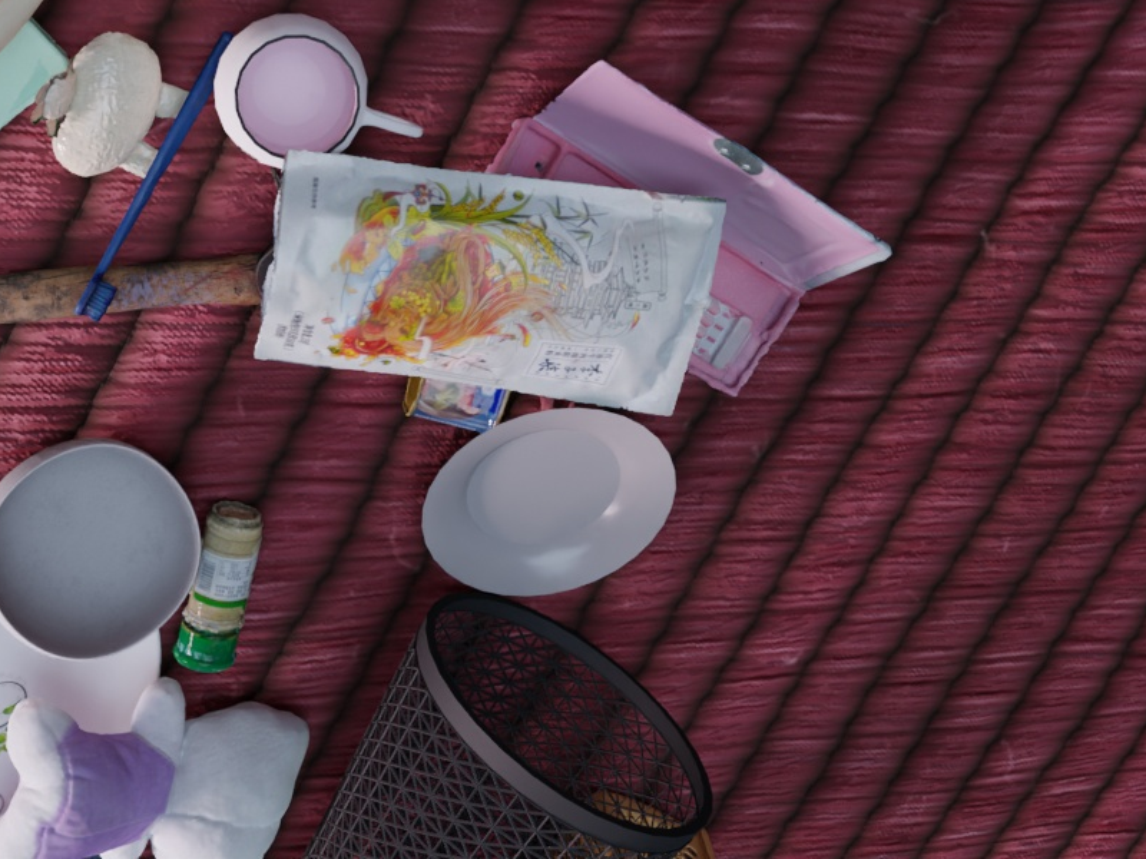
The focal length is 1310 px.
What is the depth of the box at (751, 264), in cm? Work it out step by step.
Opposite edges: (567, 85), (793, 315)
True span ≈ 20.8 cm
Apparent span = √((793 − 567)² + (315 − 85)²) = 322 px
Distance = focal length × true span ÷ apparent span = 1310 × 20.8 ÷ 322 = 84.6 cm
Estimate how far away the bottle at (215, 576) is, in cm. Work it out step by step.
Opposite edges: (243, 502), (198, 672)
True span ≈ 11.6 cm
Apparent span = √((243 − 198)² + (672 − 502)²) = 176 px
Distance = focal length × true span ÷ apparent span = 1310 × 11.6 ÷ 176 = 86.3 cm
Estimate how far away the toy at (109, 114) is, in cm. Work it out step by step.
Opposite edges: (141, 40), (72, 173)
True span ≈ 8.7 cm
Apparent span = √((141 − 72)² + (173 − 40)²) = 150 px
Distance = focal length × true span ÷ apparent span = 1310 × 8.7 ÷ 150 = 76.0 cm
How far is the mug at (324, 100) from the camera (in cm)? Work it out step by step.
Opposite edges: (222, 126), (421, 126)
True span ≈ 11.7 cm
Apparent span = 421 − 222 = 199 px
Distance = focal length × true span ÷ apparent span = 1310 × 11.7 ÷ 199 = 77.0 cm
